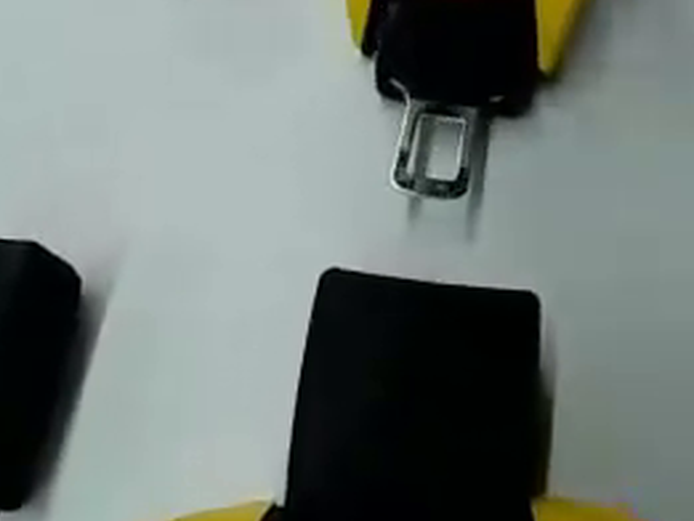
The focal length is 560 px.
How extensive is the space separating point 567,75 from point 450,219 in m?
0.075

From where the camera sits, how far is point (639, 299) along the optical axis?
5.53 inches

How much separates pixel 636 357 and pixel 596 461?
0.030 metres

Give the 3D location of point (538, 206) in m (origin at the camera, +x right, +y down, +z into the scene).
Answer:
(0.056, -0.016, 0.157)

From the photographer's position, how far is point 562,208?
6.13 inches

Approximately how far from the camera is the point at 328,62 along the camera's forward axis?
0.191 meters

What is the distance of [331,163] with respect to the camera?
171 millimetres

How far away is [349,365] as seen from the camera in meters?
0.109

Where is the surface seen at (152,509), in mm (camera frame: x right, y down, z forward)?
(-50, 64, 128)

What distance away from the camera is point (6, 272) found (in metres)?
0.130

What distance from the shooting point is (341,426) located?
0.104 meters

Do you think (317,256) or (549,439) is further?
(317,256)

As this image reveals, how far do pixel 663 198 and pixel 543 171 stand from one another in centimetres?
4.0

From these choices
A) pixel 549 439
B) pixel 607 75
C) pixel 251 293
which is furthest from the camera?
pixel 607 75

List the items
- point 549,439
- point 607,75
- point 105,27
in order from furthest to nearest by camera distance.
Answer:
1. point 105,27
2. point 607,75
3. point 549,439

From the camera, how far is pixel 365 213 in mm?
161

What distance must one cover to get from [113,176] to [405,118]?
9.9 centimetres

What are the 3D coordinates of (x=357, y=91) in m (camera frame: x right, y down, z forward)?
(0.003, -0.057, 0.183)

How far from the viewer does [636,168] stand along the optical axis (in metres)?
0.159

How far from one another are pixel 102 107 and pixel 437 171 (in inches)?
5.02

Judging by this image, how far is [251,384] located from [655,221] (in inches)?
4.92

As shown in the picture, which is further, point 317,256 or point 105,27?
point 105,27
